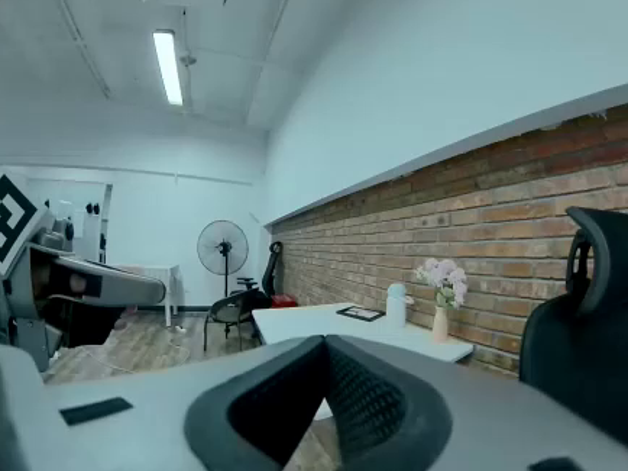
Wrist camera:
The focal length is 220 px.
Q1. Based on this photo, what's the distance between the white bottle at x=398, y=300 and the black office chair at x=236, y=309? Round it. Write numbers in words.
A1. Sixty-four inches.

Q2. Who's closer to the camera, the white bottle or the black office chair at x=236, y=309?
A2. The white bottle.

